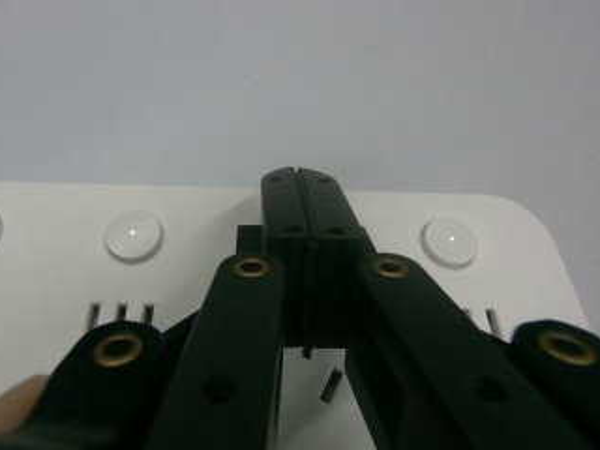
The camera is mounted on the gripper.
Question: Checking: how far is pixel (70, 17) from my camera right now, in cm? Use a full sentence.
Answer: The estimated depth of pixel (70, 17) from the camera is 20 centimetres.

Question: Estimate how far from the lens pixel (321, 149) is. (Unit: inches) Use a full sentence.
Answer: From the lens, pixel (321, 149) is about 7 inches away.

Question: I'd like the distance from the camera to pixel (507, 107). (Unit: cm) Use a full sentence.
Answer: Measured from the camera, pixel (507, 107) is 19 centimetres away.

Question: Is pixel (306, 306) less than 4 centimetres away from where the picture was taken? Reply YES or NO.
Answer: NO

